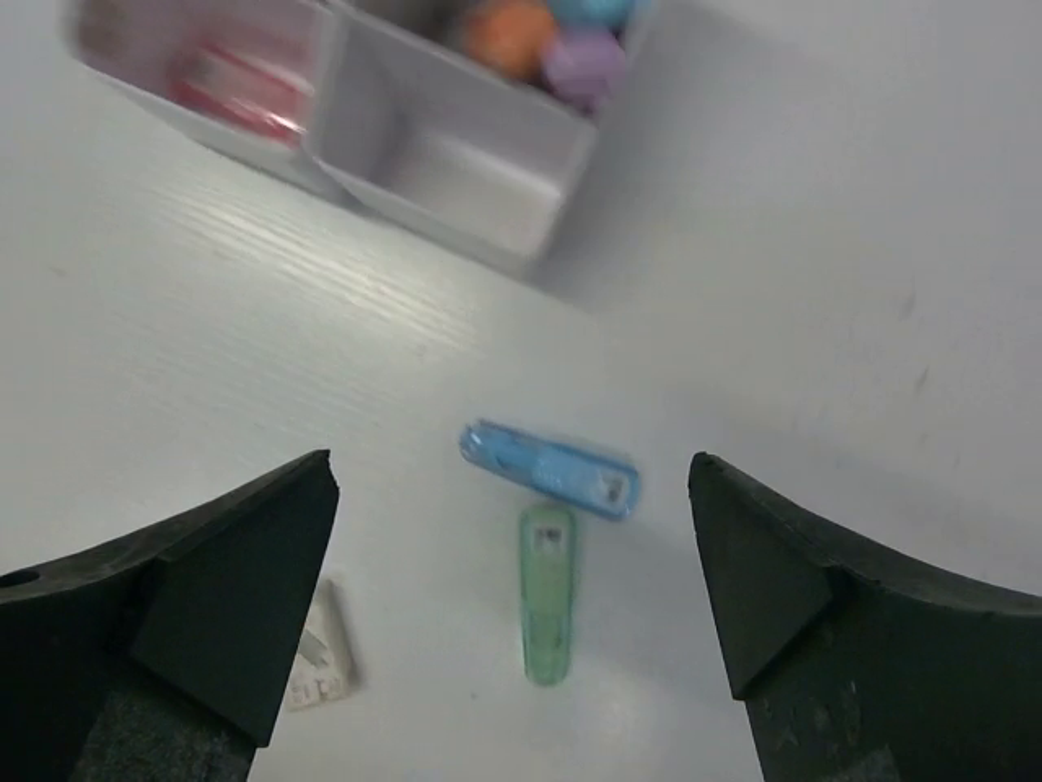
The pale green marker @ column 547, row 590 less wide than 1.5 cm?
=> No
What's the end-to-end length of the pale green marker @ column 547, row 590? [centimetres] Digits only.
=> 8.8
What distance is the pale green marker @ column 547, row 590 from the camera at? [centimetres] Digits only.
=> 29.6
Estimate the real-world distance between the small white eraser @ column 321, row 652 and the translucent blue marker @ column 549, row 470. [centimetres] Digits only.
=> 13.5
